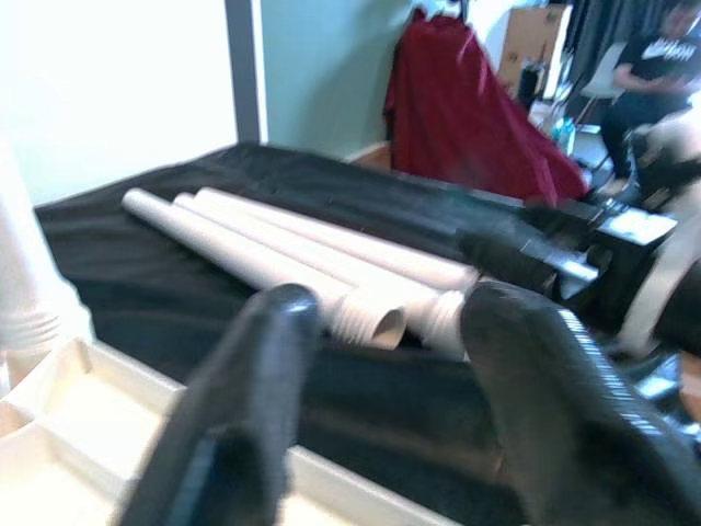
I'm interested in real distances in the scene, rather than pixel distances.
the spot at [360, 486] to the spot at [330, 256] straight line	231 mm
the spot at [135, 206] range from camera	555 mm
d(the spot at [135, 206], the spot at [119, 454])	399 mm
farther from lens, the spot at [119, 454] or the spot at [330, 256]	the spot at [330, 256]
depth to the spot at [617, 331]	222 mm
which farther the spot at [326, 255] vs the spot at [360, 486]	the spot at [326, 255]
